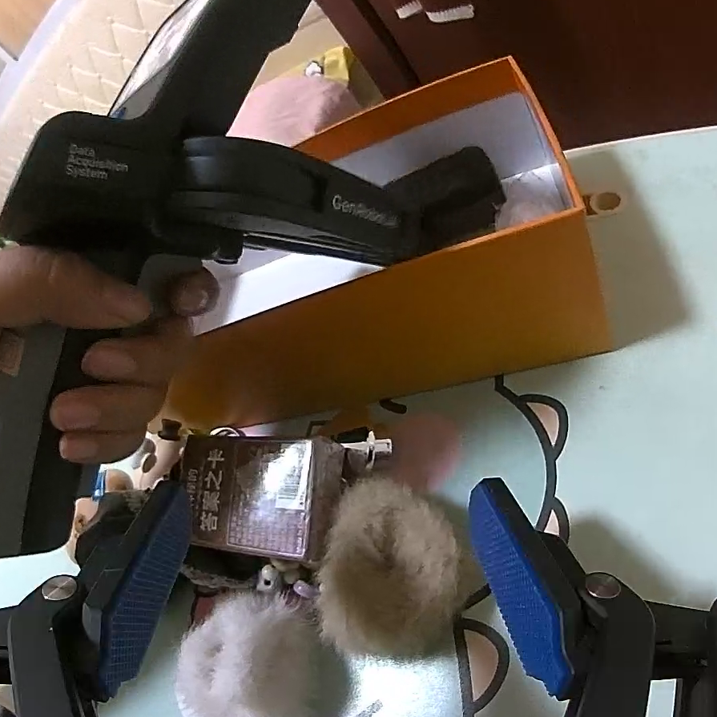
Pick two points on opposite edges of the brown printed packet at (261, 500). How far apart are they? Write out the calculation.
Physical span ≈ 4.1 cm
Edge pixels: (261, 556), (263, 438)
Span in pixels = √((263 − 261)² + (556 − 438)²) = 118 px
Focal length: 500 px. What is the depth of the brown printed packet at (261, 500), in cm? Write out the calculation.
Distance from the camera = focal length × physical span ÷ span in pixels = 500 × 4.1 ÷ 118 = 17.4 cm
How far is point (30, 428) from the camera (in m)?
0.12
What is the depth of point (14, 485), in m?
0.12
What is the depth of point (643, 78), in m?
0.56
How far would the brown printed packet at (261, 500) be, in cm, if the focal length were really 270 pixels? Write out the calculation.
Distance from the camera = focal length × physical span ÷ span in pixels = 270 × 4.1 ÷ 118 = 9.4 cm
